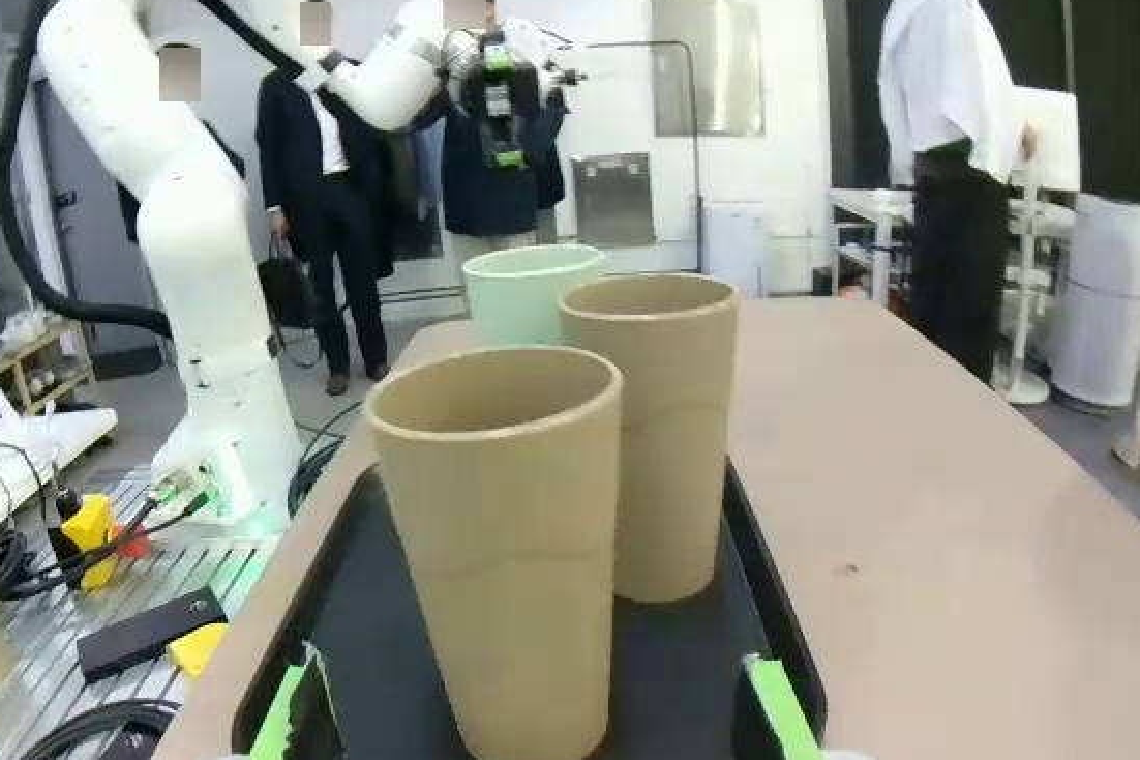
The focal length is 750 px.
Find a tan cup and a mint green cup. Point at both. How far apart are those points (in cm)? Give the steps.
Tan cup: at (499, 440), depth ~ 21.0 cm
Mint green cup: at (518, 288), depth ~ 41.0 cm
Gap across the image ~ 9.2 cm
Depth gap = 41.0 - 21.0 = 20.0 cm
Total distance = sqrt(gap across the image**2 + depth gap**2) = sqrt(9.2**2 + 20.0**2) = 22.0 cm
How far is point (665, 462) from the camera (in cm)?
34.2
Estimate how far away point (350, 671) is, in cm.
35.7
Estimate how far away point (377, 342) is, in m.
3.241
